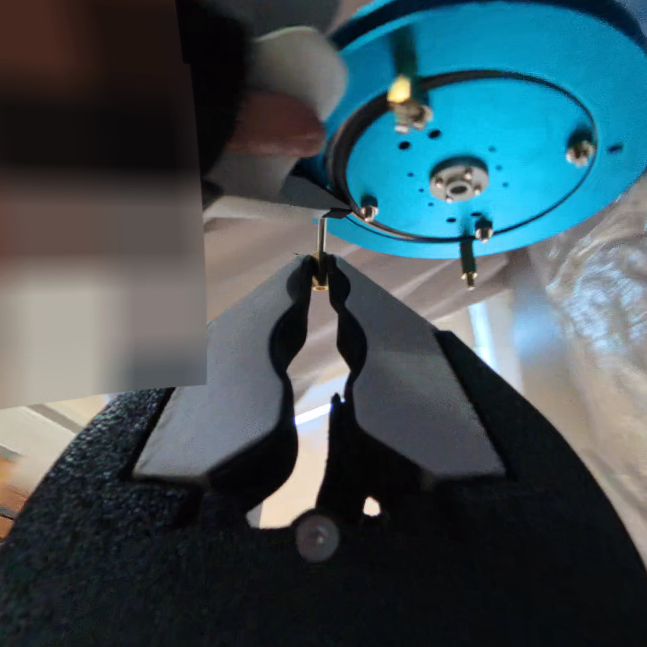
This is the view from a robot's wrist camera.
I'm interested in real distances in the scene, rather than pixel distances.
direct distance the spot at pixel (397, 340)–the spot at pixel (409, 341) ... 3 mm.
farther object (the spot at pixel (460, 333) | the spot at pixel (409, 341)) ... The spot at pixel (460, 333).
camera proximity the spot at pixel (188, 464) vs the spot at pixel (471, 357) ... The spot at pixel (188, 464).
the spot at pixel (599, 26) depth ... 80 mm.
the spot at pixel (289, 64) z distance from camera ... 85 mm.
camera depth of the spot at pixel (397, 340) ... 92 mm.
